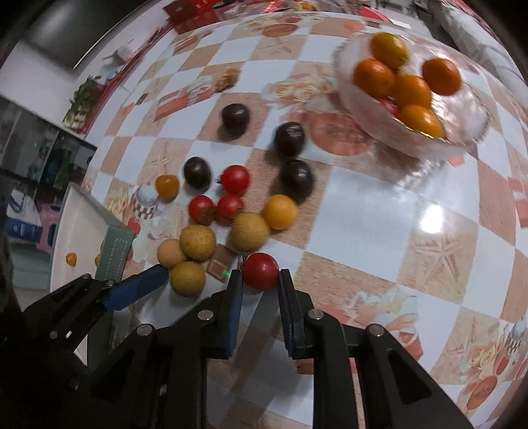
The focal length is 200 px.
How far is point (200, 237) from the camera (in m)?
0.13
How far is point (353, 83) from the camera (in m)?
0.12
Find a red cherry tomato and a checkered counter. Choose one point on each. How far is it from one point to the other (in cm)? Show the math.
Red cherry tomato: at (260, 271), depth: about 11.5 cm
Checkered counter: at (363, 214), depth: about 12.2 cm
Gap across the image: about 7.6 cm
Depth gap = 12.2 - 11.5 = 0.7 cm
Distance = sqrt(gap across the image^2 + depth gap^2) = sqrt(7.6^2 + 0.7^2) = 7.6 cm
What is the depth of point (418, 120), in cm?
8.7
